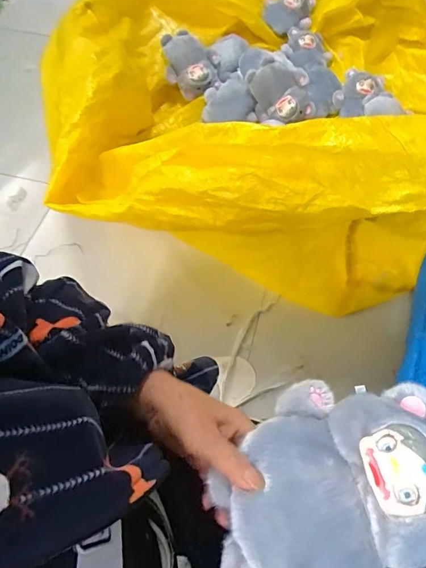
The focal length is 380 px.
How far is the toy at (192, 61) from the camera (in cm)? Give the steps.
Opposite edges: (162, 36), (211, 85)
True span ~ 20.7 cm
Span in the image = sqrt((211 - 162)**2 + (85 - 36)**2) = 69 px
Distance from the camera = focal length * true span / span in the image = 380 * 20.7 / 69 = 114.0 cm
